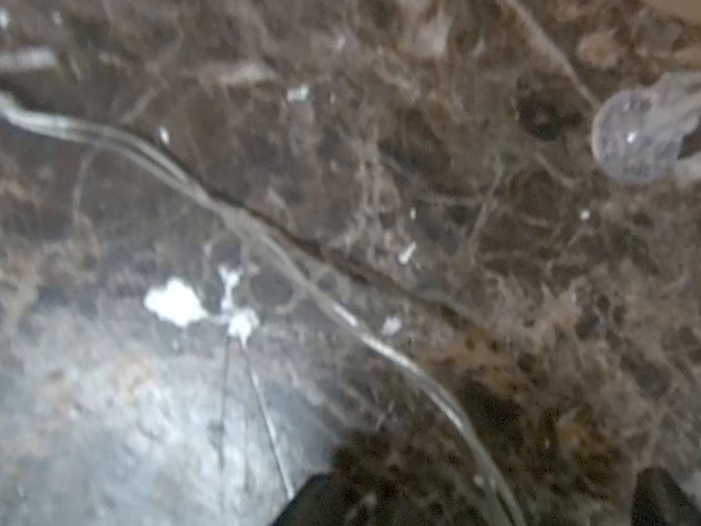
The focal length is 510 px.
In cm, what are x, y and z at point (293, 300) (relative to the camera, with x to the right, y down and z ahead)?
(-1.0, 0.6, 10.7)

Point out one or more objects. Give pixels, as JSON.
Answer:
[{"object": "slack string light", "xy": [636, 138]}]

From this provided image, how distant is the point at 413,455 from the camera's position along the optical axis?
0.342 feet

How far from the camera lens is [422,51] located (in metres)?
0.100

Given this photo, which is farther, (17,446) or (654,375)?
(17,446)

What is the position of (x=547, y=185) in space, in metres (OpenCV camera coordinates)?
(0.040, -0.015, 0.097)

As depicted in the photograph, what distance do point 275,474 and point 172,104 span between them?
0.228 feet

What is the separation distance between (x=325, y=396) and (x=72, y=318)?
4.9 centimetres

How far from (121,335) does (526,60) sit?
3.67 inches

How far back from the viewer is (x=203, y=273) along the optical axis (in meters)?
0.109

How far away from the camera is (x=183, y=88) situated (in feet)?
0.355

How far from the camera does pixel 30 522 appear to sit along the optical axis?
0.382 ft

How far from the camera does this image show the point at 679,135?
9.2 centimetres

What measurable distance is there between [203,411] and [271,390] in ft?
0.043

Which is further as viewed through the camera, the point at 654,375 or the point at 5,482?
the point at 5,482

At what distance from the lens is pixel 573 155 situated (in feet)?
0.314

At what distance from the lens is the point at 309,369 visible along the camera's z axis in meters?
0.107
